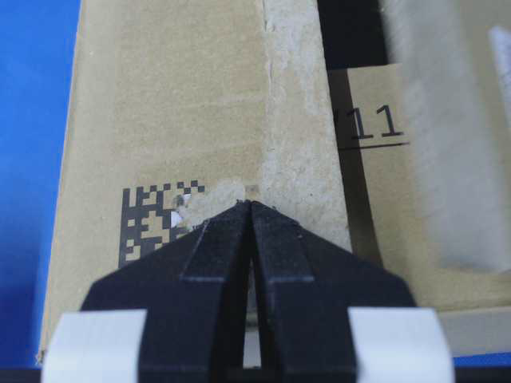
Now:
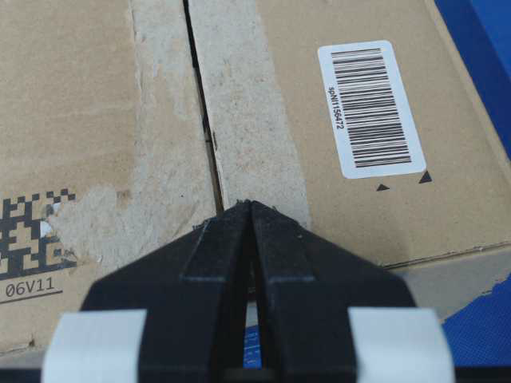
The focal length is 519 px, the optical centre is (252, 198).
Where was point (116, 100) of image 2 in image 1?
[246, 92]
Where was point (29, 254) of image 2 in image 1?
[161, 243]
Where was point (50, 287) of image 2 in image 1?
hidden
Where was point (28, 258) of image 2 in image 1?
[160, 246]
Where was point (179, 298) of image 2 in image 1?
on the gripper
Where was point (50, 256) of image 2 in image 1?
hidden
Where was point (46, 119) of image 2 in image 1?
[177, 108]
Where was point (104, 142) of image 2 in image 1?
[234, 134]
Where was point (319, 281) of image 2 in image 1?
on the gripper
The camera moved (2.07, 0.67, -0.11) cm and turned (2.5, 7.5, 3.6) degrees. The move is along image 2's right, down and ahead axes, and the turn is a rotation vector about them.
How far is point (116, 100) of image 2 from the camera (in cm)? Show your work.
Match in image 1: (246, 92)
Lens distortion: small
Corrected for the turn = (246, 92) rotated by (-2.5, -7.5, -3.6) degrees = (172, 117)
Disparity in x = 172 - 116 = 56 px
Pixels from centre = 172 - 252 = -80 px
Depth = (focal length * move right - pixels from centre * move ahead) / disparity = (519 * 2.07 - (-80) * (-0.11)) / 56 = (1074.33 - 8.8) / 56 = 1065.53 / 56 = 19.0 cm
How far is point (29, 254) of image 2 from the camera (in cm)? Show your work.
Match in image 1: (161, 243)
Lens distortion: small
Corrected for the turn = (161, 243) rotated by (-2.5, -7.5, -3.6) degrees = (92, 276)
Disparity in x = 92 - 29 = 63 px
Pixels from centre = 92 - 252 = -160 px
Depth = (focal length * move right - pixels from centre * move ahead) / disparity = (519 * 2.07 - (-160) * (-0.11)) / 63 = (1074.33 - 17.6) / 63 = 1056.73 / 63 = 16.8 cm
